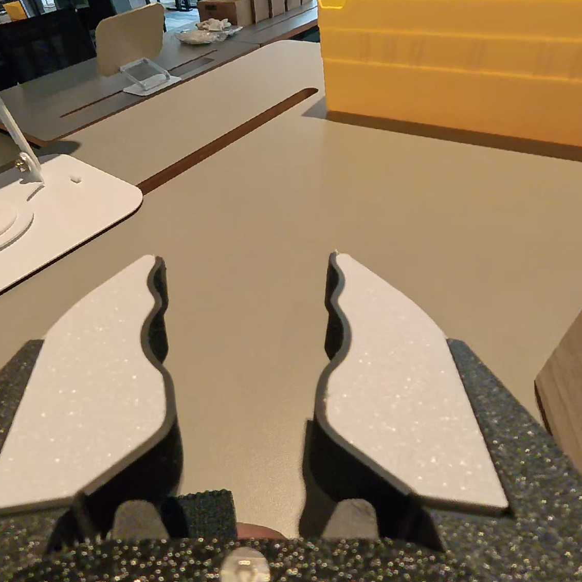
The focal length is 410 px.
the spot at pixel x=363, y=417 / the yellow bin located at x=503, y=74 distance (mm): 361
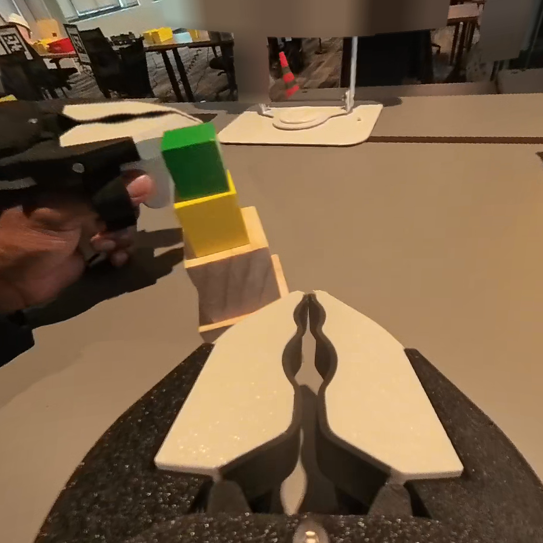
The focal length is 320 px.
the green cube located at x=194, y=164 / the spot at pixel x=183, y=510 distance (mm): 113
